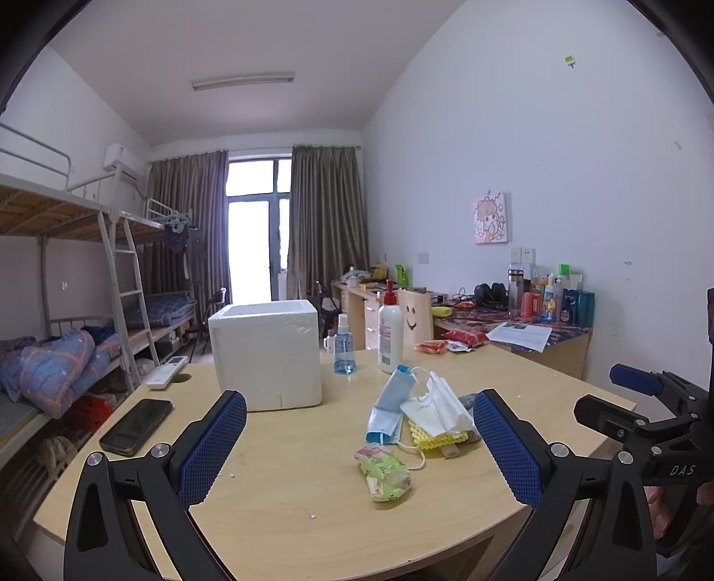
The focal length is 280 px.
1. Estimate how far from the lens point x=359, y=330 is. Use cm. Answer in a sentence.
The depth of point x=359, y=330 is 280.9 cm.
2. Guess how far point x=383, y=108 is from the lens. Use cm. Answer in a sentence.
Point x=383, y=108 has a depth from the camera of 278.1 cm.
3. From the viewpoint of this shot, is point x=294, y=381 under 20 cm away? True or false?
false
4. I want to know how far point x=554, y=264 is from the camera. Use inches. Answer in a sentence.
The camera sees point x=554, y=264 at a depth of 41.9 in.
